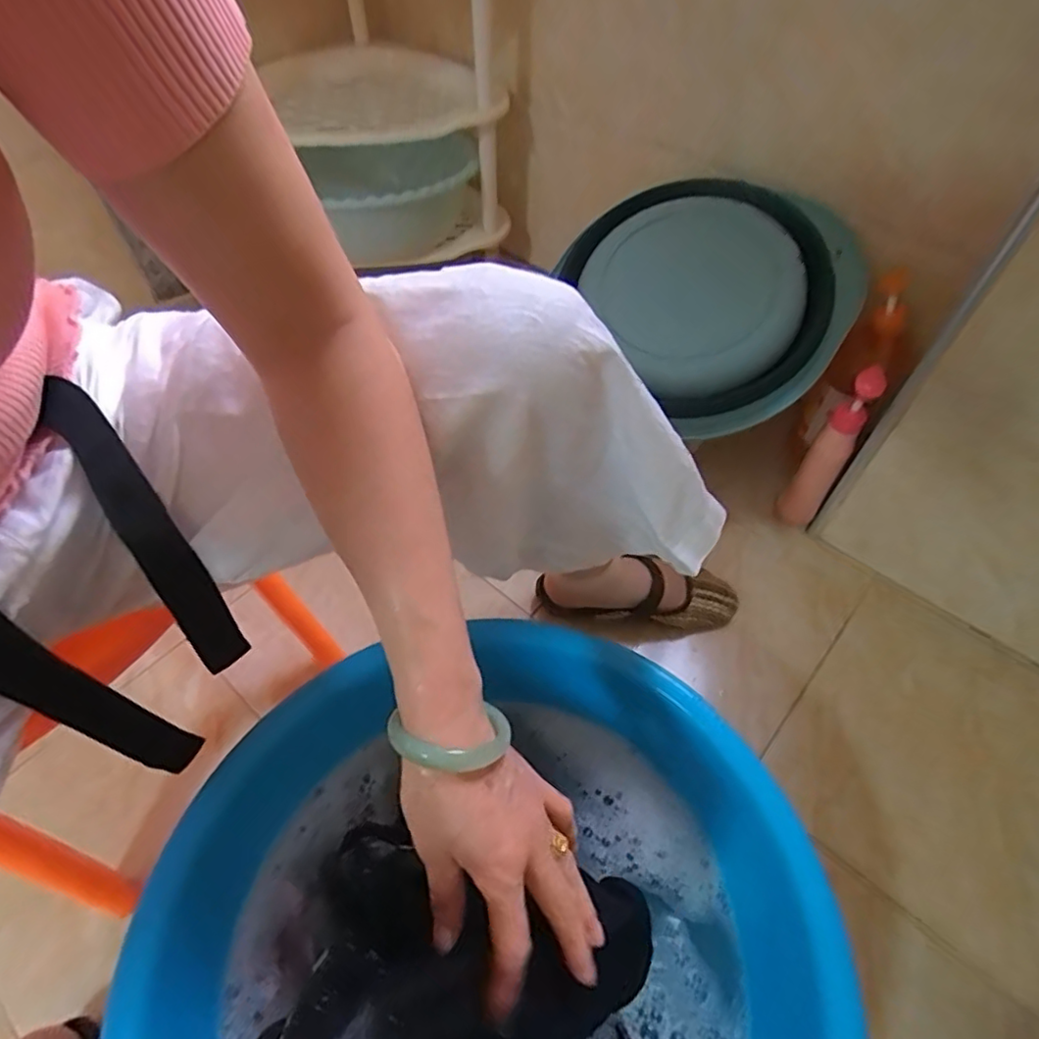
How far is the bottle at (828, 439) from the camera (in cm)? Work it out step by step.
Endpoints: (880, 366), (787, 524)
Actual span: about 23.6 cm
Span in the image = sqrt((880 - 787)^2 + (524 - 366)^2) = 183 px
Focal length: about 610 px
Distance from the camera = focal length * actual span / span in the image = 610 * 23.6 / 183 = 78.7 cm
